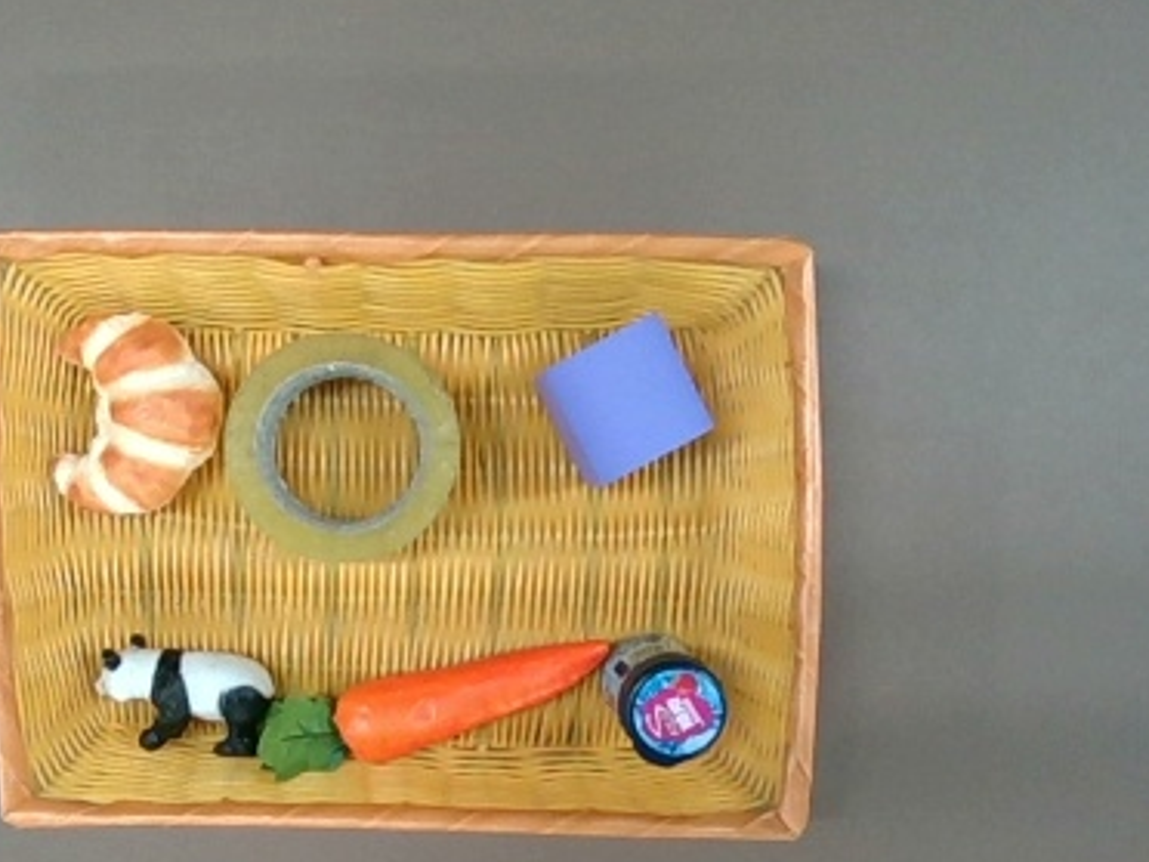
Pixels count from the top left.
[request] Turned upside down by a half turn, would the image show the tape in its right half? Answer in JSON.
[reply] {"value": "yes"}
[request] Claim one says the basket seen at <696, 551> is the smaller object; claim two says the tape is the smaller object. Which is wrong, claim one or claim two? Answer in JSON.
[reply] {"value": "claim one"}
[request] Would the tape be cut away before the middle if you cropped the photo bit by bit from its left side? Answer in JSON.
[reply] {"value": "yes"}
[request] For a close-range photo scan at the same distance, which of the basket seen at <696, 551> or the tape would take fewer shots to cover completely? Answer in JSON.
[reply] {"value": "the tape"}
